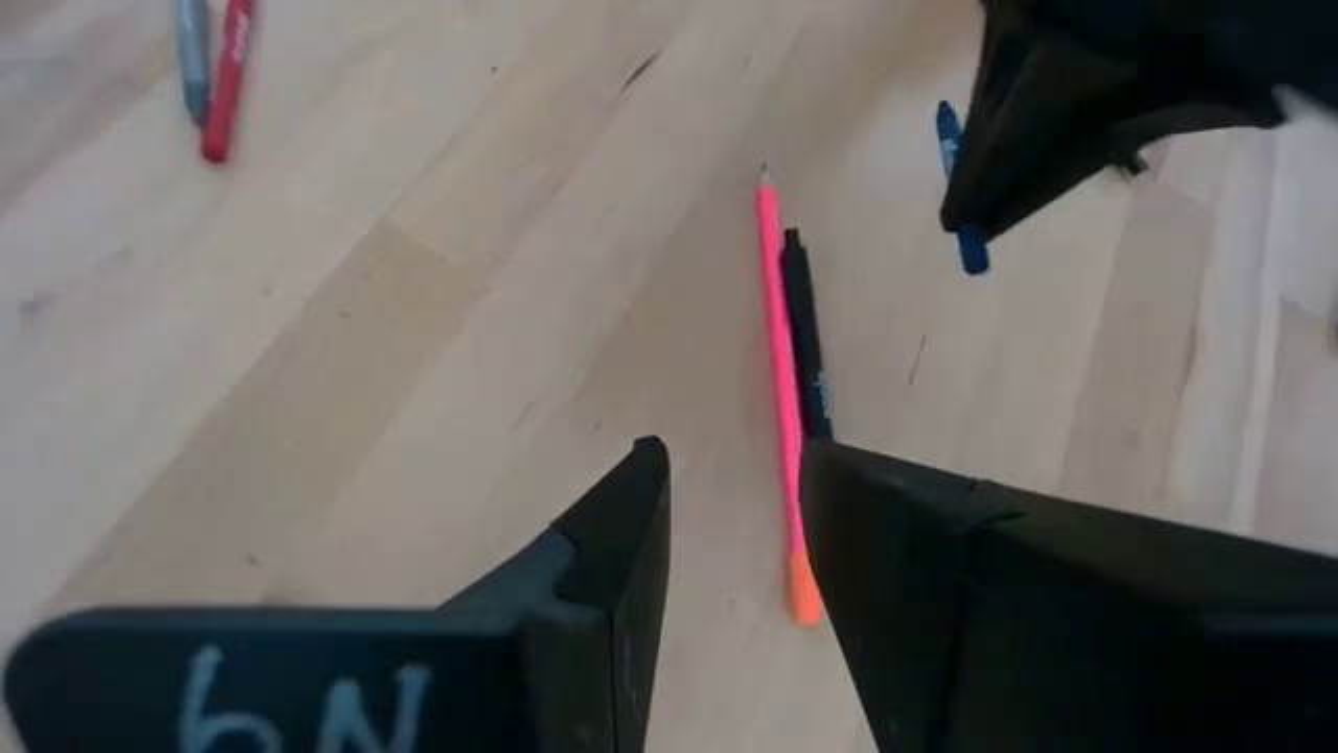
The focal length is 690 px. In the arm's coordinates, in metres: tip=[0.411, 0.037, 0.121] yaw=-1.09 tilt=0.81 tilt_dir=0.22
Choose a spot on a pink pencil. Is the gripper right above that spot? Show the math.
Pink pencil: at (791, 427)
Going straight down, the gripper lands at: (600, 587)
Gap right in the image ≈ 0.069 m
Gap up in the image ≈ 0.059 m
Image right, in the arm's axes = (cos(yaw), sin(yaw)) = (cos(-1.09), sin(-1.09)) = (0.462, -0.887)
Image up, in the arm's axes = (-sin(yaw), cos(yaw)) = (0.887, 0.462)
Move = gap right × image right + gap up × image up = 0.069 × (0.462, -0.887) + 0.059 × (0.887, 0.462) = (0.084, -0.034) m
Target = tip + move = (0.411, 0.037) + (0.084, -0.034) = (0.495, 0.003) m
Length of the move = √(0.084² + (-0.034)²) = 0.091 m
Lined up (within 0.02 m)? 0.091 ≥ 0.02, so no
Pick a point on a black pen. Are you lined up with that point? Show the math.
Black pen: at (797, 275)
Going straight down, the gripper lands at: (600, 587)
Gap right in the image ≈ 0.074 m
Gap up in the image ≈ 0.123 m
Image right, in the arm's axes = (cos(yaw), sin(yaw)) = (cos(-1.09), sin(-1.09)) = (0.462, -0.887)
Image up, in the arm's axes = (-sin(yaw), cos(yaw)) = (0.887, 0.462)
Move = gap right × image right + gap up × image up = 0.074 × (0.462, -0.887) + 0.123 × (0.887, 0.462) = (0.143, -0.009) m
Target = tip + move = (0.411, 0.037) + (0.143, -0.009) = (0.554, 0.028) m
Length of the move = √(0.143² + (-0.009)²) = 0.143 m
Lined up (within 0.02 m)? 0.143 ≥ 0.02, so no
